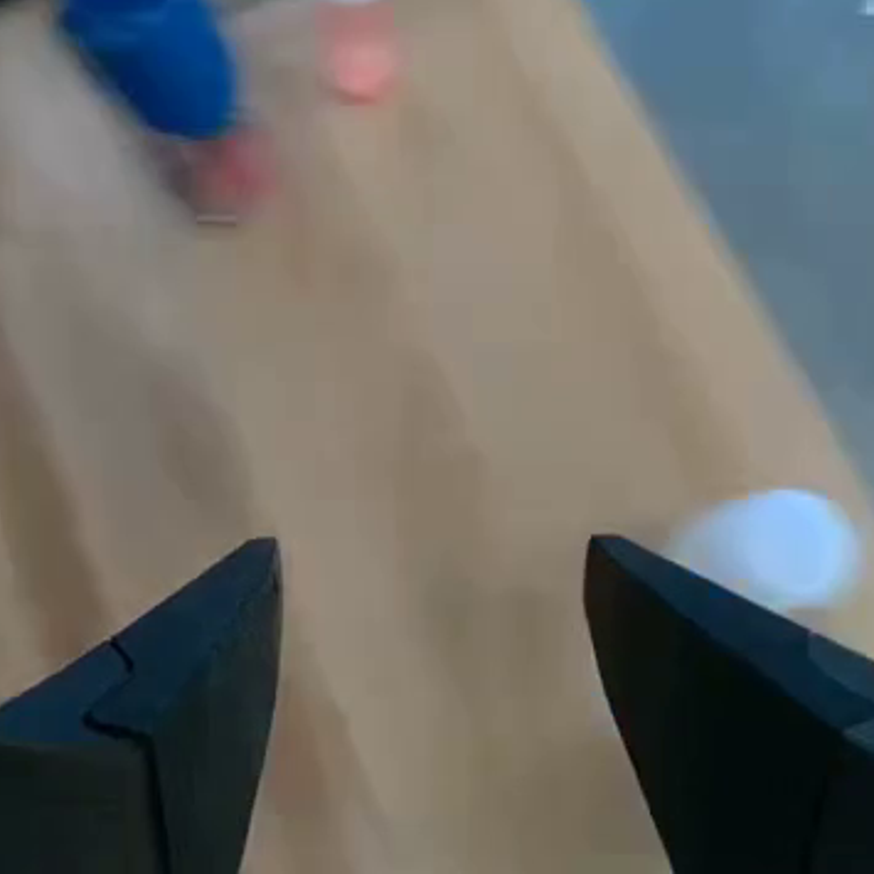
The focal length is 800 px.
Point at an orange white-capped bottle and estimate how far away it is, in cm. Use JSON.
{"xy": [350, 77], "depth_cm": 31.3}
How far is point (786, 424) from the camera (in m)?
0.28
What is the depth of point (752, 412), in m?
0.28
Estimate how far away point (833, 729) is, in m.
0.06
